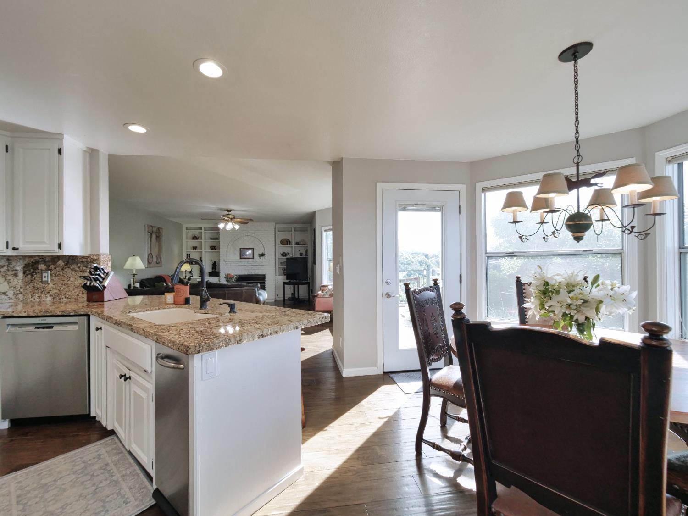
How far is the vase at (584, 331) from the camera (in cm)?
168.0
